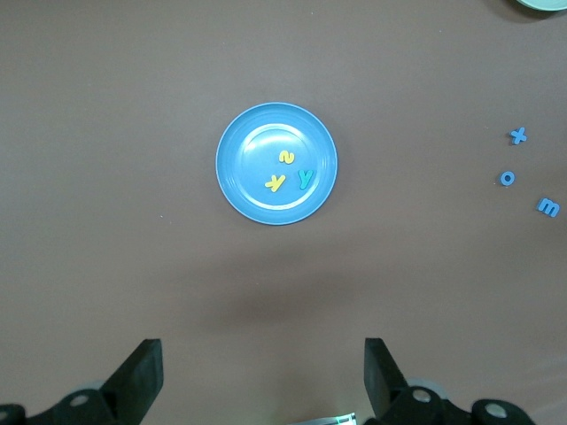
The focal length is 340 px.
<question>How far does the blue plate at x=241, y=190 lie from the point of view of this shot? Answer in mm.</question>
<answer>577 millimetres</answer>
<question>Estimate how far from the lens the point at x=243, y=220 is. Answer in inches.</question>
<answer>23.3 inches</answer>
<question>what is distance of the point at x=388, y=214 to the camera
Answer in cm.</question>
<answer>60.4 centimetres</answer>
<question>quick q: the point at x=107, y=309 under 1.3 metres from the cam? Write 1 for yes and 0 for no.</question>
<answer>1</answer>
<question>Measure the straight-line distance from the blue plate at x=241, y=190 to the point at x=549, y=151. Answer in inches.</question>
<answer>21.5 inches</answer>
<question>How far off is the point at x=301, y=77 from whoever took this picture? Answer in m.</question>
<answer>0.564 metres</answer>
